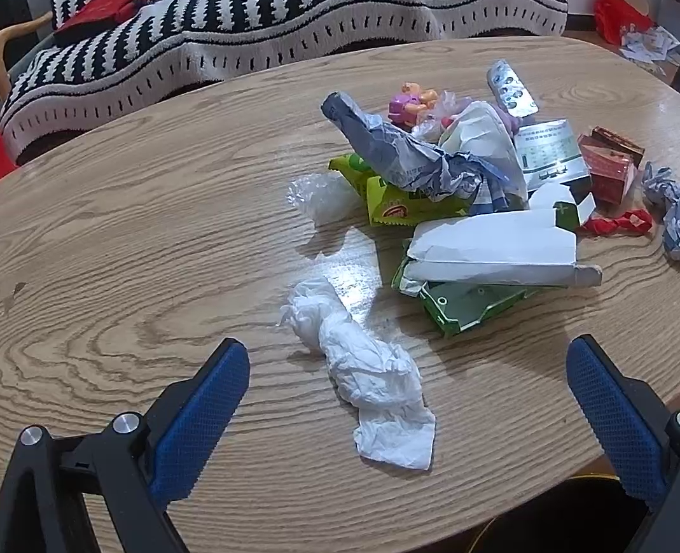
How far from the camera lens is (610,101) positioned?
1.176ft

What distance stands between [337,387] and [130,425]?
0.153m

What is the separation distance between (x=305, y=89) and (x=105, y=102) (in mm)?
648

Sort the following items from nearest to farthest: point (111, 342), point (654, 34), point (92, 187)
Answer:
point (111, 342)
point (92, 187)
point (654, 34)

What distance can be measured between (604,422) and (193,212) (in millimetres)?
325

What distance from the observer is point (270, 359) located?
0.234 m

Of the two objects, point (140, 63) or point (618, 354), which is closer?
point (618, 354)

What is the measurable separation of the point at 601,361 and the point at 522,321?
14.6cm

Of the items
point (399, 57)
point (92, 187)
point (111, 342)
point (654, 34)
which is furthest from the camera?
point (654, 34)

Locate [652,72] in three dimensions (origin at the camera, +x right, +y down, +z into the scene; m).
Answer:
(1.504, -0.970, 1.247)

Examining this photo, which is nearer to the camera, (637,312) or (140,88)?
(637,312)

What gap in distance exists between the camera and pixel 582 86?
0.384m

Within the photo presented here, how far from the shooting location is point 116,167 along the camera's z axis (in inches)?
15.39

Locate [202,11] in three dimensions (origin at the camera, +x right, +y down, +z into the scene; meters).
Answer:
(-0.347, -0.589, 0.710)

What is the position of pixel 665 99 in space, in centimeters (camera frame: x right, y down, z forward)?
(44.5, -23.7, 35.8)

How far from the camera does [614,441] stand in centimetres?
7.1

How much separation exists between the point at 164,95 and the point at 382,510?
3.022ft

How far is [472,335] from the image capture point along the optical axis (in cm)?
22.4

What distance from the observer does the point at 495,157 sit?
0.740 feet

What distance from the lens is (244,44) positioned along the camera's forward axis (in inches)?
29.36

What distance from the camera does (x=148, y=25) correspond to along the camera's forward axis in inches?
27.76

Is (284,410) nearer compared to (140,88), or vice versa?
(284,410)

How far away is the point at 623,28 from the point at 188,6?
2109 millimetres
